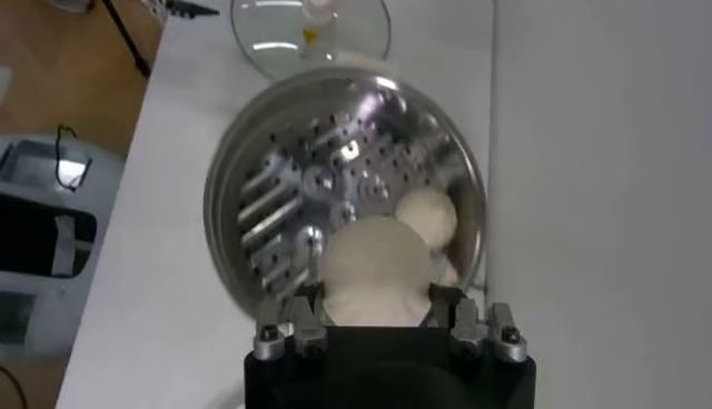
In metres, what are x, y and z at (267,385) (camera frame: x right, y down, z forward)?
(-0.033, 0.063, 0.128)

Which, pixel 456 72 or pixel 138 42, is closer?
pixel 456 72

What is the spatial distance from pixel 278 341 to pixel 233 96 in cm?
53.4

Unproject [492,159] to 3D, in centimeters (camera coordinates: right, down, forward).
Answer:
(25.0, -8.8, 68.9)

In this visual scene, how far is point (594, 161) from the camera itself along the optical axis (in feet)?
1.599

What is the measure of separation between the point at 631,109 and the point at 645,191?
110 mm

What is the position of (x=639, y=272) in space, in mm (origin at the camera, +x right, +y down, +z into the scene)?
(315, 75, 407)

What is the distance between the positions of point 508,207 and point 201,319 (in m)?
0.521

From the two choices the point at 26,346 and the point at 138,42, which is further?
the point at 138,42

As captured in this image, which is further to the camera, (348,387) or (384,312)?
(384,312)

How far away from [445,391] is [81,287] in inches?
43.24

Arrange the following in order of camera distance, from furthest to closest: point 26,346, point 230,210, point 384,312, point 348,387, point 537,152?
point 26,346 → point 537,152 → point 230,210 → point 384,312 → point 348,387

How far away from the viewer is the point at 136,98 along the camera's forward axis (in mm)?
1263

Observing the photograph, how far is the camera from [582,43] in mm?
542

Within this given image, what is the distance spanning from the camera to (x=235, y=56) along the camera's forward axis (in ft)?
1.988

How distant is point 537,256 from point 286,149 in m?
0.405

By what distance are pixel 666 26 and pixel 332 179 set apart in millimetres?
435

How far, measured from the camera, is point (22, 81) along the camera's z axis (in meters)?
1.201

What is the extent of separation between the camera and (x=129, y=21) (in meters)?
1.299

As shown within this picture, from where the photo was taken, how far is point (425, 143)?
462mm

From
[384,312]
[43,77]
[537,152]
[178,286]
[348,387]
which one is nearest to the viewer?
[348,387]

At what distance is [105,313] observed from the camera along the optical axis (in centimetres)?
48.5

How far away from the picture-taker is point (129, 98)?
1258 mm
